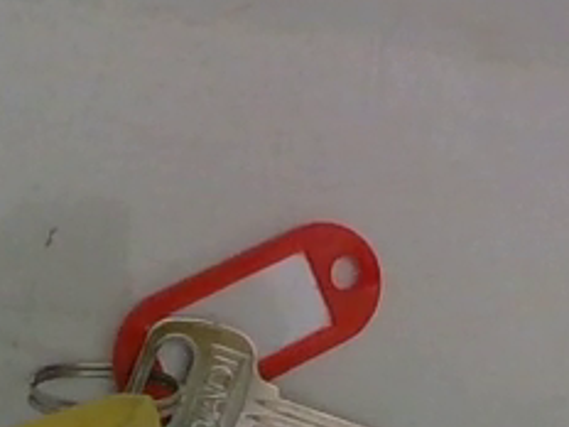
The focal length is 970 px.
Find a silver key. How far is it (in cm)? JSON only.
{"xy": [226, 411], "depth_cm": 16.3}
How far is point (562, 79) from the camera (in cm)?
19.6
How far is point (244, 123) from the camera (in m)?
0.173
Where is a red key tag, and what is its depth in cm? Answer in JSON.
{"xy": [305, 290], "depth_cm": 17.1}
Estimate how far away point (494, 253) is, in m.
0.185
